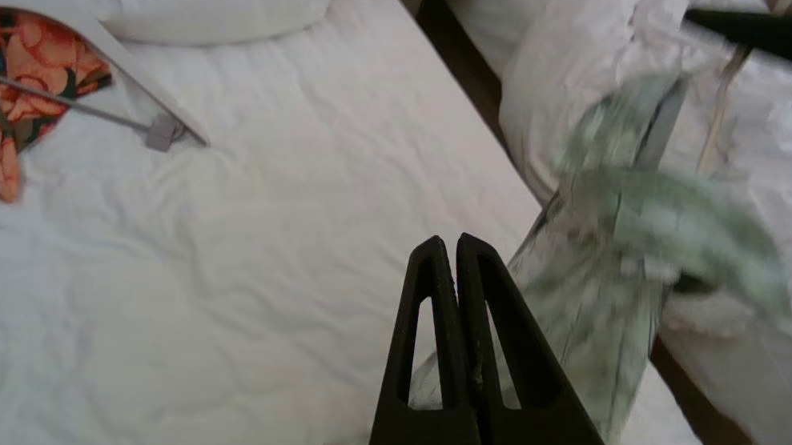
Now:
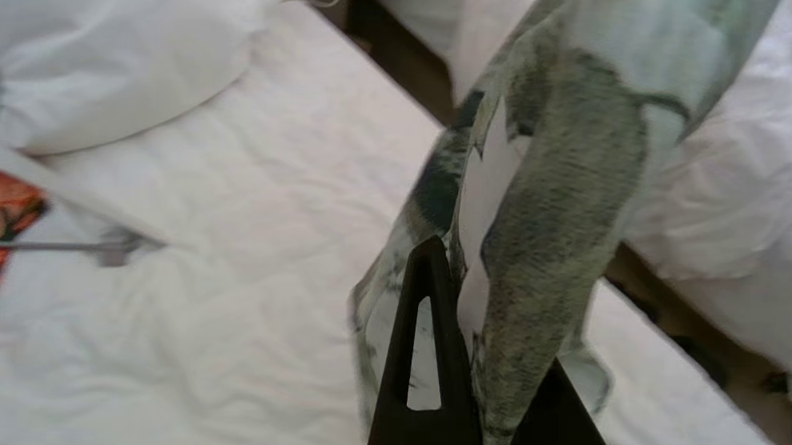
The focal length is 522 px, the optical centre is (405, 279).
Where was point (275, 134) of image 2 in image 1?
[333, 81]
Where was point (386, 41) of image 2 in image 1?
[448, 48]
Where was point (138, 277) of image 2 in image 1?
[176, 164]
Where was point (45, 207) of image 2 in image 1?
[107, 82]
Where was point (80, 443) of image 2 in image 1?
[88, 286]
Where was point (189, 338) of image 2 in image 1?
[210, 227]
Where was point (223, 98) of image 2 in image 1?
[293, 38]
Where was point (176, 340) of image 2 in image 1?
[198, 226]
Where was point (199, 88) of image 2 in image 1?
[275, 21]
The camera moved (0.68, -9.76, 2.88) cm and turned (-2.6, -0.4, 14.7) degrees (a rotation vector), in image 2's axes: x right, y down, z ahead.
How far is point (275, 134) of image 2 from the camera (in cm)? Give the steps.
Match in image 1: (333, 81)
Lens distortion: small
Without the rotation = (333, 81) rotated by (2.6, 0.4, -14.7) degrees = (284, 79)
Shift in y = 79 - 134 = -55 px
Pixels from centre = 79 - 279 = -200 px
Depth = (focal length * move down - pixels from centre * move ahead) / shift = (522 * (-9.76) - (-200) * 2.88) / (-55) = (-5094.72 - (-576)) / (-55) = -4518.72 / (-55) = 82.2 cm
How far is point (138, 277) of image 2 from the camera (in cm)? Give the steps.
Match in image 1: (176, 164)
Lens distortion: small
Without the rotation = (176, 164) rotated by (2.6, 0.4, -14.7) degrees = (154, 202)
Shift in y = 202 - 277 = -75 px
Pixels from centre = 202 - 279 = -77 px
Depth = (focal length * move down - pixels from centre * move ahead) / shift = (522 * (-9.76) - (-77) * 2.88) / (-75) = (-5094.72 - (-221.76)) / (-75) = -4872.96 / (-75) = 65.0 cm
